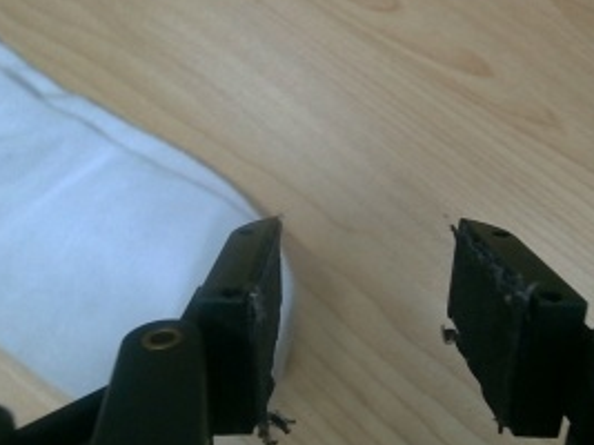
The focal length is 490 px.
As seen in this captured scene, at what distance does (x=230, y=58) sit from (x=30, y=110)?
0.267ft

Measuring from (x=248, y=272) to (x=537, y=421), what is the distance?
0.052 metres

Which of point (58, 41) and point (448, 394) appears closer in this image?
point (448, 394)

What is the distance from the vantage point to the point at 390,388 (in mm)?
174

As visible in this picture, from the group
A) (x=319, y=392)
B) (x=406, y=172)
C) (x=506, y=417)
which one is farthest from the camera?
(x=406, y=172)

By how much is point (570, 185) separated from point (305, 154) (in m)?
0.111

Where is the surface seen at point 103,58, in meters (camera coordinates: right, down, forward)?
(-0.079, -0.067, 0.205)

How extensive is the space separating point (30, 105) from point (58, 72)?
0.060 feet

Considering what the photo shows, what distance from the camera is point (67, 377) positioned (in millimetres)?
171

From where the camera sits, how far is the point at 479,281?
0.282 ft

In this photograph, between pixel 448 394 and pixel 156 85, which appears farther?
pixel 156 85

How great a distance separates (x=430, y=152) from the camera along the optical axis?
19.8 cm

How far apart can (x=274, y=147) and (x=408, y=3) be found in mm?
92

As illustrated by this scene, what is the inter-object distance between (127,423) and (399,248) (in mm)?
146

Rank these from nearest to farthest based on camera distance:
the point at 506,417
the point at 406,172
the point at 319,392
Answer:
the point at 506,417 < the point at 319,392 < the point at 406,172

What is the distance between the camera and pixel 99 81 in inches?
7.96

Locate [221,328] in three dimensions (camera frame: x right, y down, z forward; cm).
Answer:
(-1.2, 1.6, 7.5)

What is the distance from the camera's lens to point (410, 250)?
0.615 ft

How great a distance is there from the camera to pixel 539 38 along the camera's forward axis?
21.4 cm

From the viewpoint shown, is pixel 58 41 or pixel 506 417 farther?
pixel 58 41

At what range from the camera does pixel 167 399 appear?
5.8 centimetres

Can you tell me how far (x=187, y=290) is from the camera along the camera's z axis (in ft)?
0.591

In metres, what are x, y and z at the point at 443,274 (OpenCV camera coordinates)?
(0.057, 0.020, 0.185)
